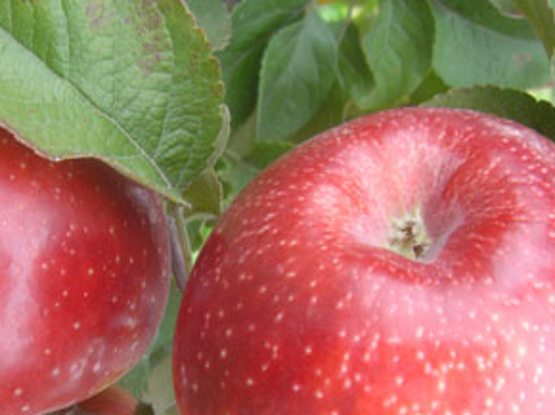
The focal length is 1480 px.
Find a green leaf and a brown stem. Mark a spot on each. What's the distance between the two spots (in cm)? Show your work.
Green leaf: at (508, 108), depth ≈ 27.7 cm
Brown stem: at (178, 245), depth ≈ 29.2 cm
Offset across the image ≈ 6.6 cm
Depth offset = 29.2 - 27.7 = 1.5 cm
Straight-line distance = sqrt(offset across the image^2 + depth offset^2) = sqrt(6.6^2 + 1.5^2) = 6.8 cm
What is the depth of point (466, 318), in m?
0.229
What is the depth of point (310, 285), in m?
0.235
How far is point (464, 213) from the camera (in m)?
0.246
